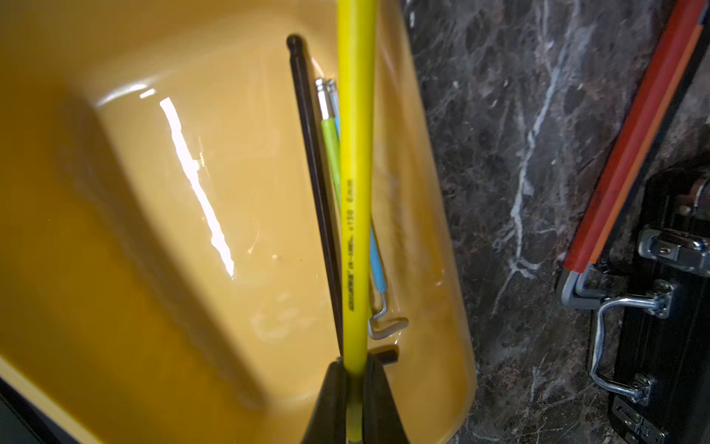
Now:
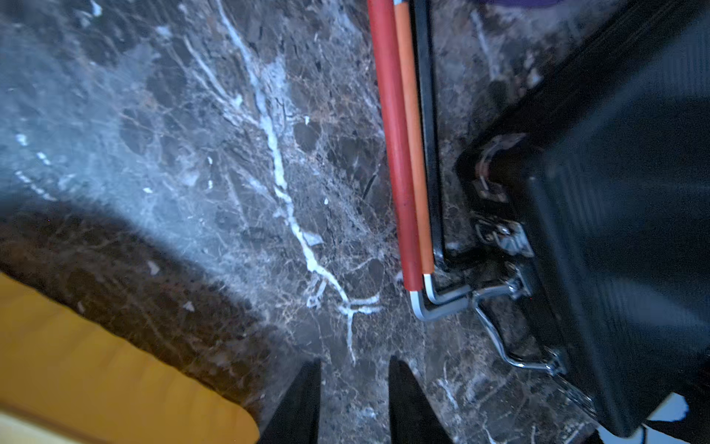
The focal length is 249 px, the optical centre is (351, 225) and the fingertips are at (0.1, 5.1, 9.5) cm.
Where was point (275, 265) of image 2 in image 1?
[493, 197]
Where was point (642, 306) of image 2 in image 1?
out of view
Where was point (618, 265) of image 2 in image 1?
out of view
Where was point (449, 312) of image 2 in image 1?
[579, 307]
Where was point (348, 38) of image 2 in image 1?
[641, 34]
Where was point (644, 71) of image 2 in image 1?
out of view
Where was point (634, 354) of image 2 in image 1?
out of view
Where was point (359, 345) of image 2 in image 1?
[503, 302]
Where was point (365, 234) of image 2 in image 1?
[561, 206]
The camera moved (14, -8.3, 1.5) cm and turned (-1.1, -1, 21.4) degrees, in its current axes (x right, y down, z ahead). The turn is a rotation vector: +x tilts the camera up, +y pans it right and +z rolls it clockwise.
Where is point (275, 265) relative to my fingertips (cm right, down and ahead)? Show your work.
Match in image 1: (493, 197)
Lens distortion: small
Without the rotation = (493, 197) rotated by (1.1, 1, -21.4) degrees = (478, 141)
Disparity in x = 478 - 275 = 203 px
Pixels from centre = 478 - 351 = 127 px
Depth = (focal length * move right - pixels from centre * move ahead) / disparity = (249 * 14 - 127 * 1.5) / 203 = (3486 - 190.5) / 203 = 3295.5 / 203 = 16.2 cm
Right of the camera ≈ -5.0 cm
Down from the camera ≈ 2.4 cm
Offset = (right, down, depth) - fingertips = (-5.0, 2.4, 16.2) - (0.1, 5.1, 9.5) = (-5.1, -2.7, 6.7) cm
Between the fingers? no
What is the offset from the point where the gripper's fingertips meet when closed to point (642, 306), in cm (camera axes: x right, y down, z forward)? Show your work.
Match in image 1: out of view, so can't triangulate
Depth ≈ 17.9 cm
Right of the camera ≈ 21.0 cm
Down from the camera ≈ 5.4 cm
Offset = (right, down, depth) - fingertips = (21.0, 5.4, 17.9) - (0.1, 5.1, 9.5) = (20.9, 0.3, 8.4) cm
Between the fingers? no
